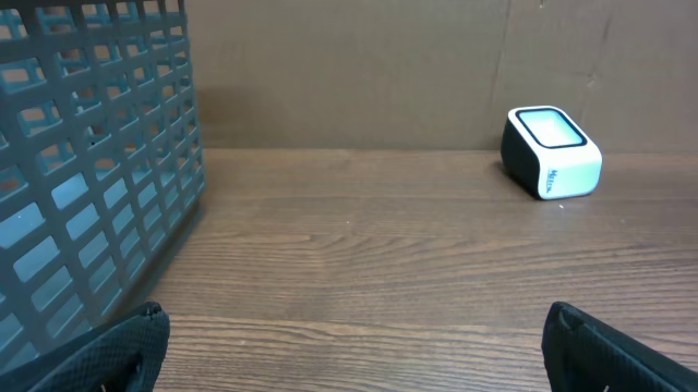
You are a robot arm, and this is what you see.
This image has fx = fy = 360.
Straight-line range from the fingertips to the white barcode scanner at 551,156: 17 inches.
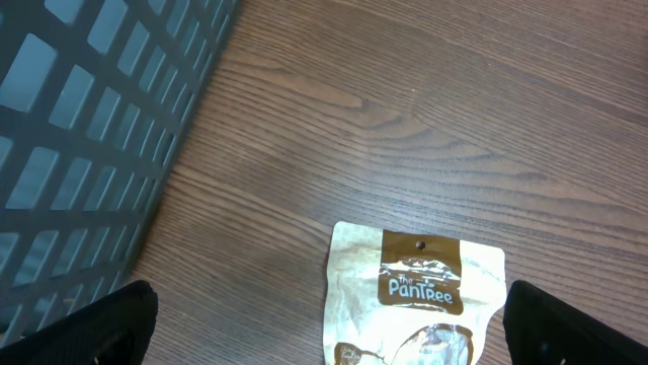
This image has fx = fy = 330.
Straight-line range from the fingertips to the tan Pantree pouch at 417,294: 8 inches.
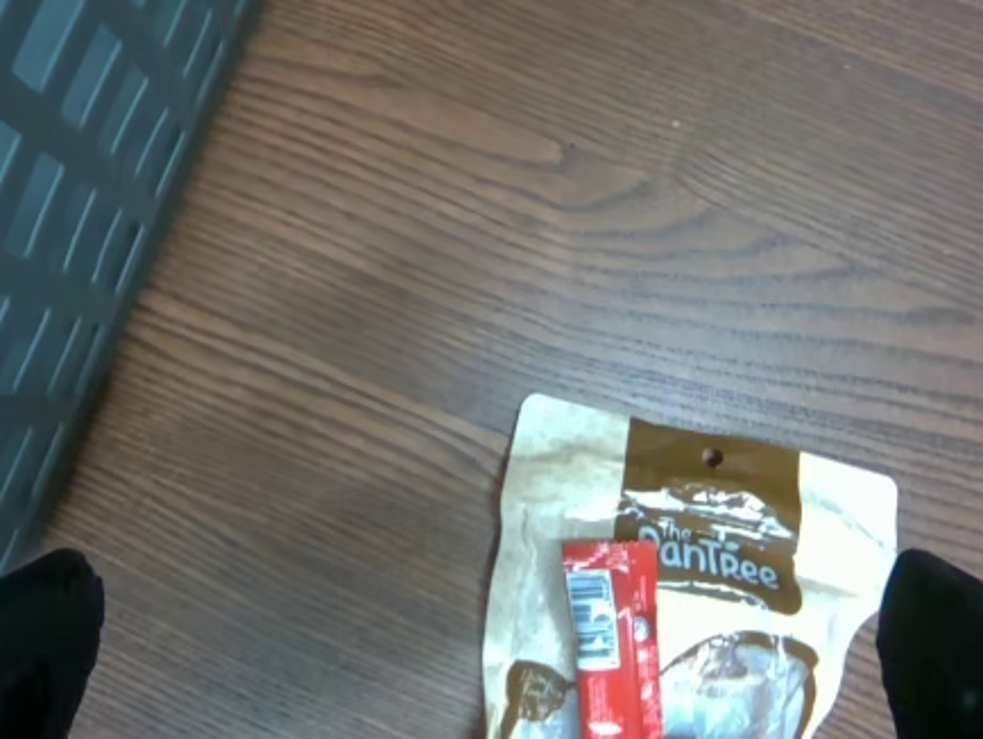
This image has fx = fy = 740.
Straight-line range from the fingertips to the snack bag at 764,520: 8 inches.
